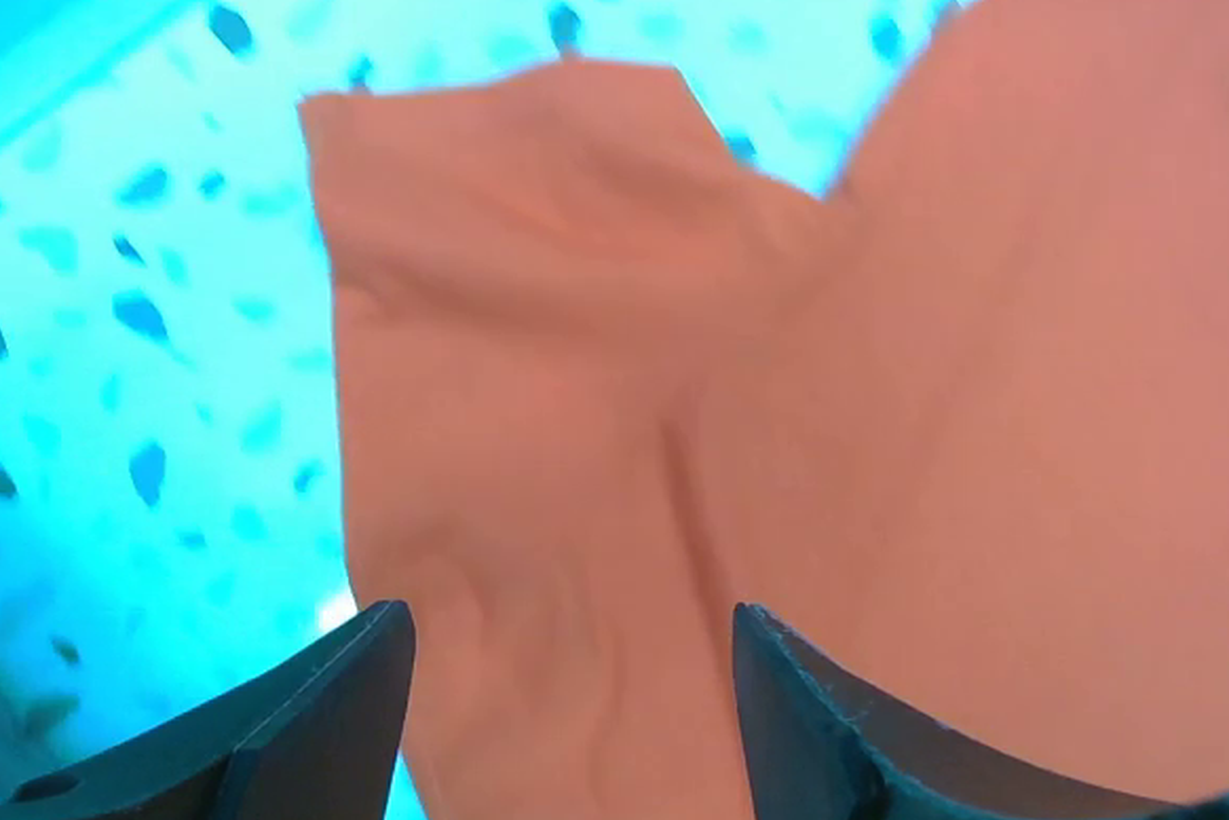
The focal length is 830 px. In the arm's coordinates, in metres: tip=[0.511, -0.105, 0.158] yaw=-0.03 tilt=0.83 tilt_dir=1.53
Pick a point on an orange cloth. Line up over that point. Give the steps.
Orange cloth: at (942, 411)
Spot straight below the gripper: (580, 546)
Gap right in the image ≈ 0.130 m
Gap up in the image ≈ 0.049 m
Image right, in the arm's axes = (cos(yaw), sin(yaw)) = (cos(-0.03), sin(-0.03)) = (1.000, -0.030)
Image up, in the arm's axes = (-sin(yaw), cos(yaw)) = (0.030, 1.000)
Move = gap right × image right + gap up × image up = 0.130 × (1.000, -0.030) + 0.049 × (0.030, 1.000) = (0.131, 0.045) m
New position = tip + move = (0.511, -0.105) + (0.131, 0.045) = (0.642, -0.060) m
Distance to move = √(0.131² + 0.045²) = 0.139 m
Lined up before the move (within 0.02 m)? 0.139 ≥ 0.02, so no
